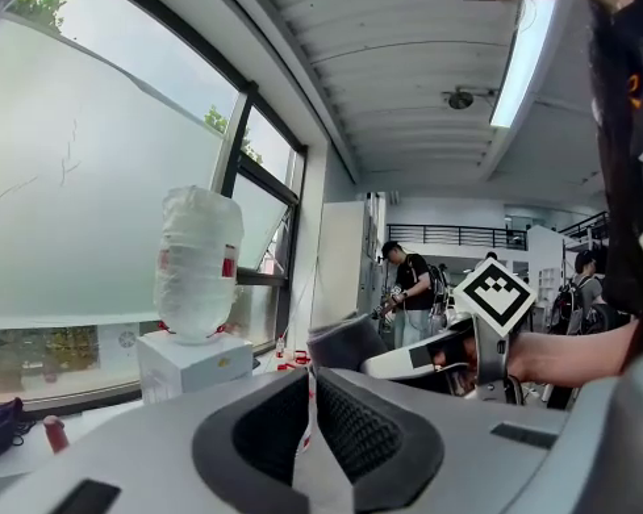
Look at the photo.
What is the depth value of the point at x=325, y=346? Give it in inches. 7.8 in
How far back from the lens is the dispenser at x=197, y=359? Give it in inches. 17.4 in
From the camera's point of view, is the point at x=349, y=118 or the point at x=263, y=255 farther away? The point at x=349, y=118
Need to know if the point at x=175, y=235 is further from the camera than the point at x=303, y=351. No
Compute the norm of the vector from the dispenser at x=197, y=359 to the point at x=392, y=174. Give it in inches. 131.0 in
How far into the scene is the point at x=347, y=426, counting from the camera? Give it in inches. 2.8 in
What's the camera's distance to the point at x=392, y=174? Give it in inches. 116.9 in
